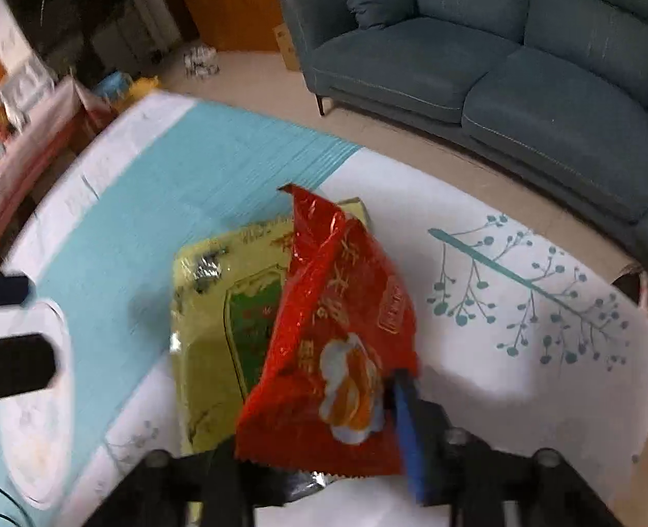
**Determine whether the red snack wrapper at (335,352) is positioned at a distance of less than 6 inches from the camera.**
Yes

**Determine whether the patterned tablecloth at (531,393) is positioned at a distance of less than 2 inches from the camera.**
No

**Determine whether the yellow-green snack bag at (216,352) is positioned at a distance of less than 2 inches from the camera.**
No

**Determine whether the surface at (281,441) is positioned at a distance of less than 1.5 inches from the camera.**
No

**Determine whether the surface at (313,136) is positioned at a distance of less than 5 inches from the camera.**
No

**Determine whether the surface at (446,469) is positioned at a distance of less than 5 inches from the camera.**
Yes

